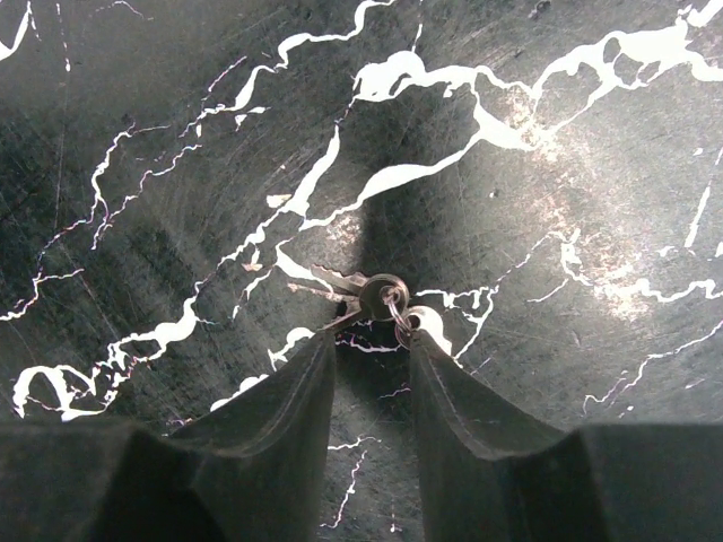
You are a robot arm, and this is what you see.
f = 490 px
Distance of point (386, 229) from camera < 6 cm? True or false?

false

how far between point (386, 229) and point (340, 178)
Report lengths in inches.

0.8 in

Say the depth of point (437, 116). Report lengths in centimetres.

14.0 cm

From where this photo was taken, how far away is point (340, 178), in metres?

0.149 m

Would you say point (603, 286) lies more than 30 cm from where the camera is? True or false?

false

